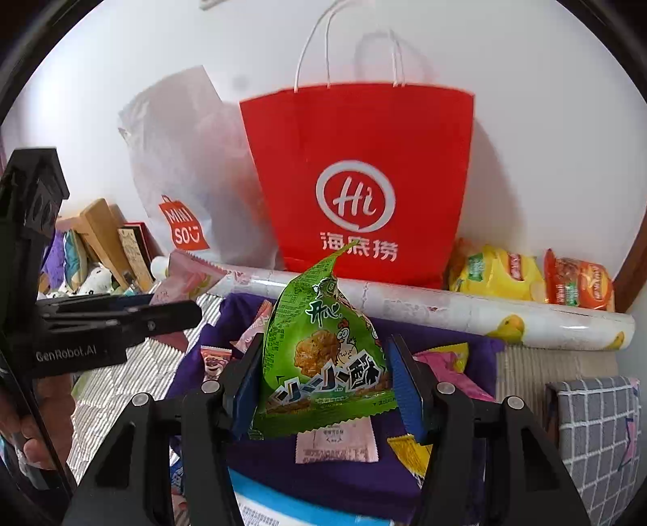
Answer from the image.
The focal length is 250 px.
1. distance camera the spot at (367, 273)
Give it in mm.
318 millimetres
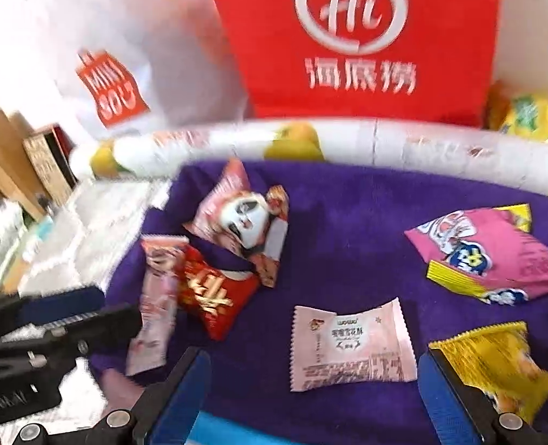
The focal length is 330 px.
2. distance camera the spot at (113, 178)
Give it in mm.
397 millimetres
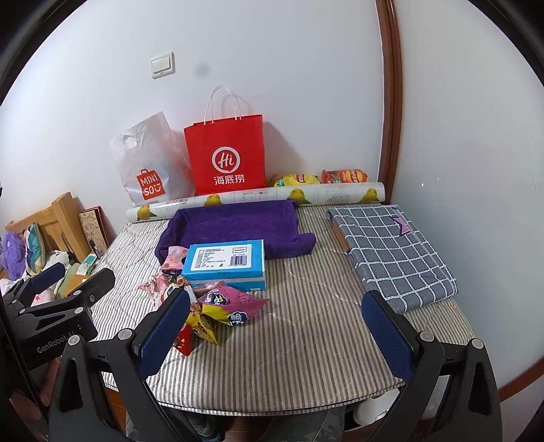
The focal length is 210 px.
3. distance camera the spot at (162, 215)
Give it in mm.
603 millimetres
